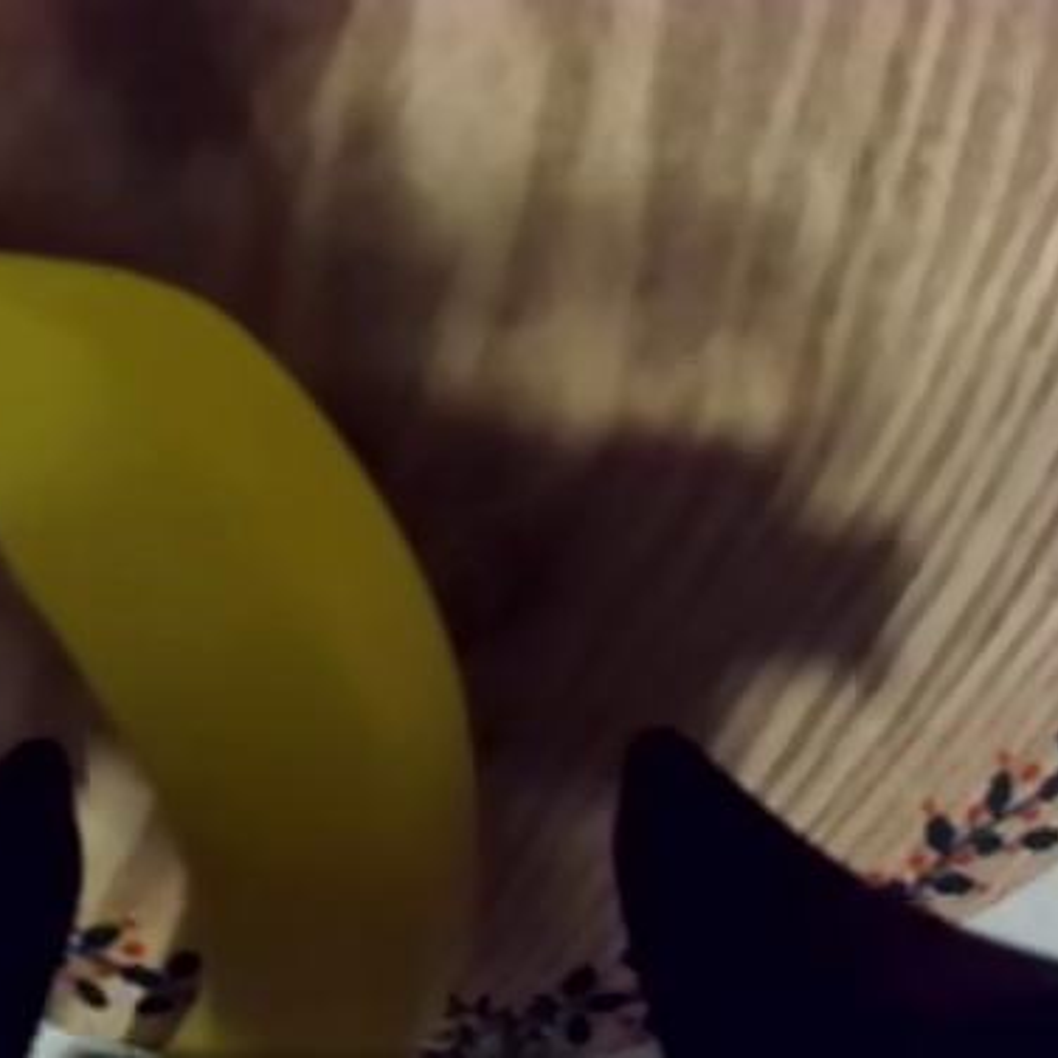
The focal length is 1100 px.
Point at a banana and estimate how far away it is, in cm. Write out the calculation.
Pixel: (206, 552)
Edge pixels: (74, 654), (381, 501)
Apparent size = √((381 - 74)² + (654 - 501)²) = 343 px
Real size ≈ 3.2 cm
Depth = focal length · real size / apparent size = 1100 · 3.2 / 343 = 10.3 cm
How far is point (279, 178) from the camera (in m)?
0.10
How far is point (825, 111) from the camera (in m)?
0.10
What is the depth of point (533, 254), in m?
0.11
